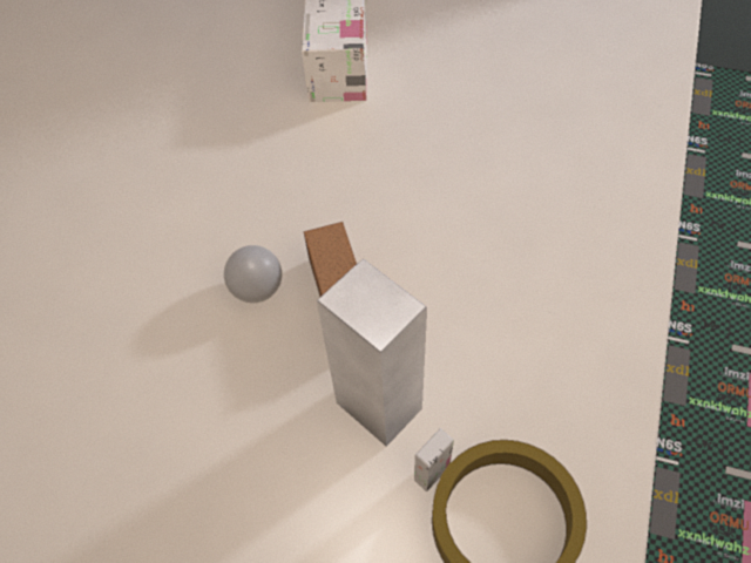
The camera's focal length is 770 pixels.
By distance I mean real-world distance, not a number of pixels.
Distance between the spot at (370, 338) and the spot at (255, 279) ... 17 centimetres
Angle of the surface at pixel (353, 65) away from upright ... 0 deg
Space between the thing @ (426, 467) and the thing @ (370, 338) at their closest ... 3 centimetres
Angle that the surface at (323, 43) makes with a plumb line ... 89 deg
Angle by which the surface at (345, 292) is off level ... 0 deg
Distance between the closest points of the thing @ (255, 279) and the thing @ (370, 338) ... 9 centimetres
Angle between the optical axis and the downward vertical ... 32 deg
